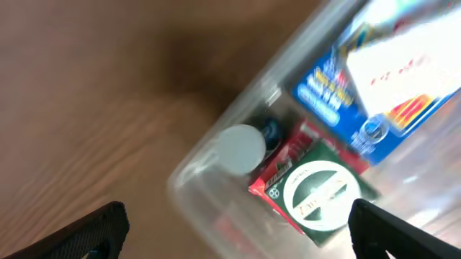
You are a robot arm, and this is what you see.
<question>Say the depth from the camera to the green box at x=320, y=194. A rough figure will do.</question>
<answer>The camera is 18 centimetres from the green box at x=320, y=194.</answer>
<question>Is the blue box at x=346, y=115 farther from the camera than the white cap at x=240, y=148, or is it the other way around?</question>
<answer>The blue box sits farther back.</answer>
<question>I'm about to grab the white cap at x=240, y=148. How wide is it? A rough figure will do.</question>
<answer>Maybe 3 centimetres.</answer>
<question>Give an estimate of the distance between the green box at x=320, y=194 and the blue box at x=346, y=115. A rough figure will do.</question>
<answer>It's about 7 centimetres.</answer>
